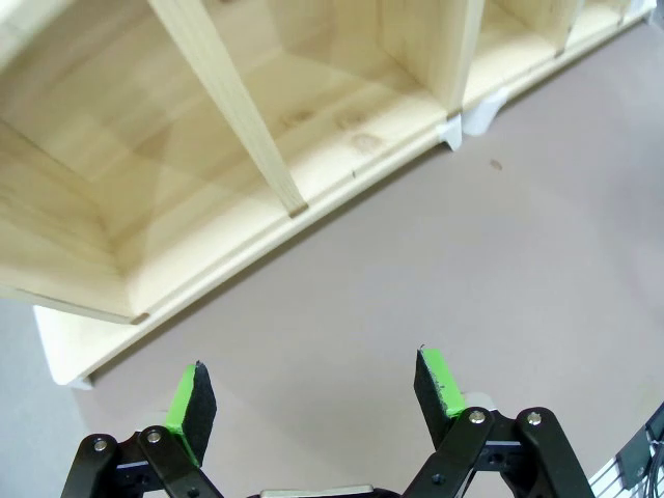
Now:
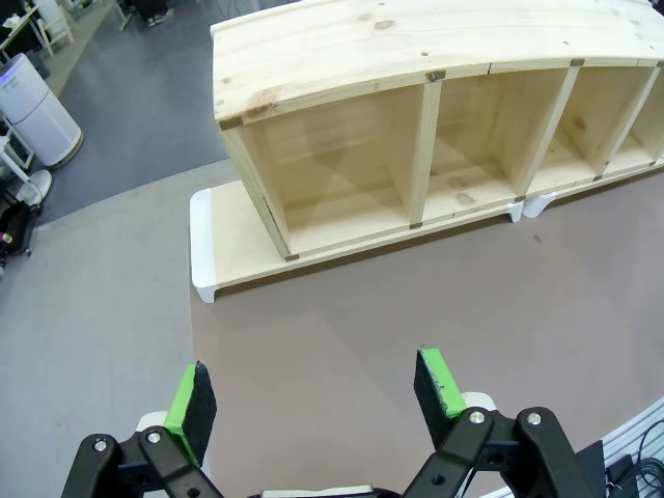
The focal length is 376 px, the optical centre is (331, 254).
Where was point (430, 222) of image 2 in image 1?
[319, 198]
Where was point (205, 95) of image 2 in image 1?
hidden
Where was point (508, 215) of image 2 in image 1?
[443, 144]
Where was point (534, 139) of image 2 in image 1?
[454, 13]
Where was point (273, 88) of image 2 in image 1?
out of view
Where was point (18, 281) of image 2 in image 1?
out of view
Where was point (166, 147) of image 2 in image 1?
hidden
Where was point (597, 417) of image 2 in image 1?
[631, 399]
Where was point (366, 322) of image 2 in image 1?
[274, 369]
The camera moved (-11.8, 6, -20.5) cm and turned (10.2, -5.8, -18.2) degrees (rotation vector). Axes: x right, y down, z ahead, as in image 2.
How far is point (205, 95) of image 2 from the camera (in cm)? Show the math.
Same point in image 1: hidden, so can't triangulate
Depth ≈ 216.8 cm
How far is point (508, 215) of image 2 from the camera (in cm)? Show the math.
Same point in image 1: (443, 144)
Lens distortion: too large to triangulate
Depth ≈ 60.6 cm
